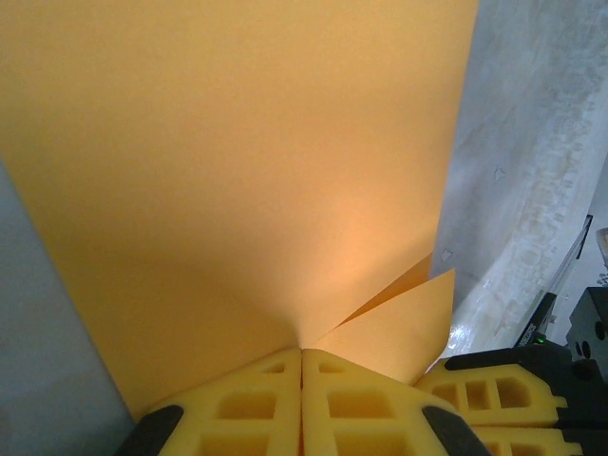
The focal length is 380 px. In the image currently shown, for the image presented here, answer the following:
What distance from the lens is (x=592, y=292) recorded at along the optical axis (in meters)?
0.14

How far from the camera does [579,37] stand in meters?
0.21

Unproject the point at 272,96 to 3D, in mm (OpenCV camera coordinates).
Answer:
(-4, -23, 64)

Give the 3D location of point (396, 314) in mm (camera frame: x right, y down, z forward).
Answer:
(31, 26, 118)

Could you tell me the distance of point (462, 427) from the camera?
5.9 centimetres

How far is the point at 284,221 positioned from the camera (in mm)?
76

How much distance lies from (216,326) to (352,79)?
0.187 ft

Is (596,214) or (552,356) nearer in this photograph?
(552,356)

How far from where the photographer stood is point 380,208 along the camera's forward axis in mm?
100

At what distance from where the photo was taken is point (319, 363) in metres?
0.08

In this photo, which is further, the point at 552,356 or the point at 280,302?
the point at 552,356

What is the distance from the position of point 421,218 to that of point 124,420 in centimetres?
9.7

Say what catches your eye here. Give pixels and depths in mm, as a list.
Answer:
- paper [256,171]: 67 mm

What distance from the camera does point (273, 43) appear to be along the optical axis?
6.1 cm

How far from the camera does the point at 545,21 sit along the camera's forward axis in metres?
0.16

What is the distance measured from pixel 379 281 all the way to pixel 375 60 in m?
0.06

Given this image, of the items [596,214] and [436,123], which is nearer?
[436,123]

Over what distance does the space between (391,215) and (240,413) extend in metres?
0.06
